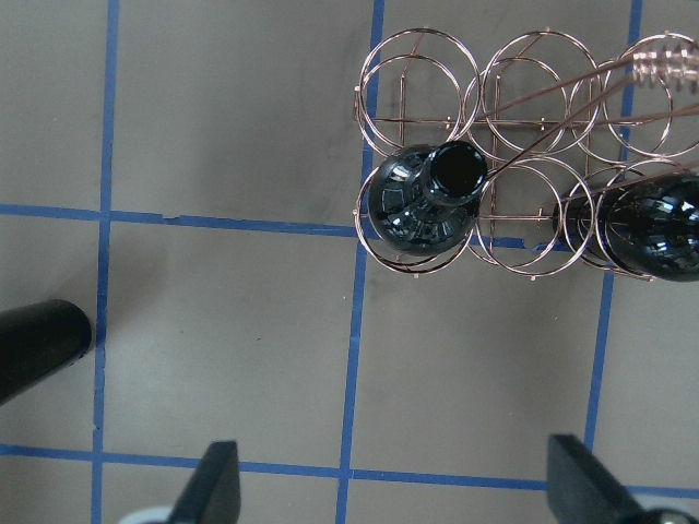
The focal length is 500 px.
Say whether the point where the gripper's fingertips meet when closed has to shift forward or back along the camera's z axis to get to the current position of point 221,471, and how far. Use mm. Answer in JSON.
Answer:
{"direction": "back", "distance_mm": 33}

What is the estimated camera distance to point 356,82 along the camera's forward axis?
467mm

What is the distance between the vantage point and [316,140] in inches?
18.57

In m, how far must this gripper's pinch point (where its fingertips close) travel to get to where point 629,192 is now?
0.279

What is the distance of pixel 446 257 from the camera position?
1.576 ft

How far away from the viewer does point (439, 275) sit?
48.3 centimetres

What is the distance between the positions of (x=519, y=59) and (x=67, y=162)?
0.426 metres

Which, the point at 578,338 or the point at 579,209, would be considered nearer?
the point at 579,209

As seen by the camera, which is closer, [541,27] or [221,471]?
[221,471]

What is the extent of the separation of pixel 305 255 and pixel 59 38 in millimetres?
302

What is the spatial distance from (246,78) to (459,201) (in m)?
0.315

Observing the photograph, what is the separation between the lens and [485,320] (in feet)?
1.597

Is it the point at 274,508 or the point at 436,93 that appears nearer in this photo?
the point at 436,93

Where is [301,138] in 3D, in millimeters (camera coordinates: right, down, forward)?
(-50, -113, 471)

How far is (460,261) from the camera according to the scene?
482 mm

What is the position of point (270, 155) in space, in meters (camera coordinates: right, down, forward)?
(-0.080, -0.097, 0.473)

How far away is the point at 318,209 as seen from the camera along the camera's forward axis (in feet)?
1.566

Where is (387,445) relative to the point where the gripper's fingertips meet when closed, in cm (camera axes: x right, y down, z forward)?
(2.0, 12.5, 33.8)

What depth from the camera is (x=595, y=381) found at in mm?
493

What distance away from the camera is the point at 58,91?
1.532ft

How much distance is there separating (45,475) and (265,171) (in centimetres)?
37.5

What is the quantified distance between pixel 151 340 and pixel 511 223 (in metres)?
0.364

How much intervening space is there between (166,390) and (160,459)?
71 millimetres

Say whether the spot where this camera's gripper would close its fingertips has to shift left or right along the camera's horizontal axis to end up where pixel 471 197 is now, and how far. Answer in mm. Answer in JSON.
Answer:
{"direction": "right", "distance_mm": 41}

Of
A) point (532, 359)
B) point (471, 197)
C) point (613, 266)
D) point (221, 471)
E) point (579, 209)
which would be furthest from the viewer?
point (532, 359)

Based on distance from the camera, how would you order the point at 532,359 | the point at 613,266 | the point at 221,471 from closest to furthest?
the point at 221,471, the point at 613,266, the point at 532,359

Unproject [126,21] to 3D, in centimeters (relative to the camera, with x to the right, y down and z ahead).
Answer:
(-21.1, -21.8, 46.1)
